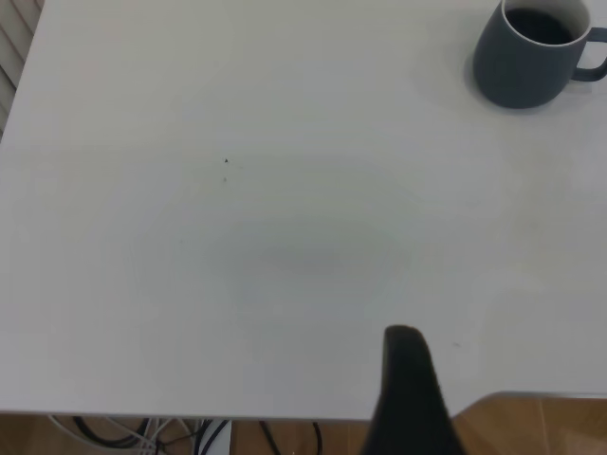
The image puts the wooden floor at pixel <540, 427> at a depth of 108.0 cm.
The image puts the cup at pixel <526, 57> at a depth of 50.0 cm.
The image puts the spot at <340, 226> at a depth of 50.2 cm.
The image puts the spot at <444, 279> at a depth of 48.0 cm.
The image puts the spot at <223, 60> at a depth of 58.4 cm.
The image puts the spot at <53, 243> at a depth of 49.7 cm.
